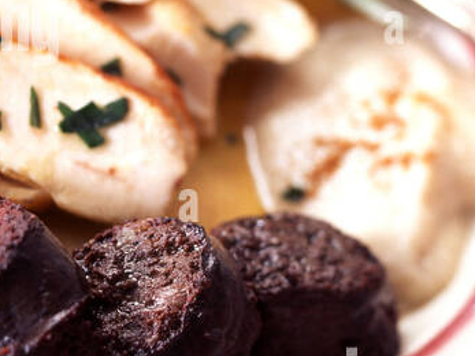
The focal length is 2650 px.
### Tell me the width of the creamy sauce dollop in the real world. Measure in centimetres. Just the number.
5.5

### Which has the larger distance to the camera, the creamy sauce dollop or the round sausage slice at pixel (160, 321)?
creamy sauce dollop

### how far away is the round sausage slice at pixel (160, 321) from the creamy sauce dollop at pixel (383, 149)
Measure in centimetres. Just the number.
10.4

